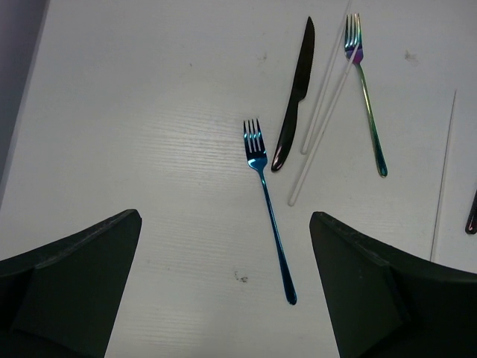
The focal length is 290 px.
If the camera turned away from the iridescent fork at (353, 40) by mistake, from which edge of the view would the iridescent fork at (353, 40) leave, left or right?
Options: right | left
right
Of the blue fork at (256, 151) and the slim green iridescent handle, how many sit further right in the photo than the slim green iridescent handle: none or one?
Options: one | none
none
If I'm facing the camera, should I look to my right or left of the blue fork at (256, 151) to find the slim green iridescent handle?
Options: left | right
left
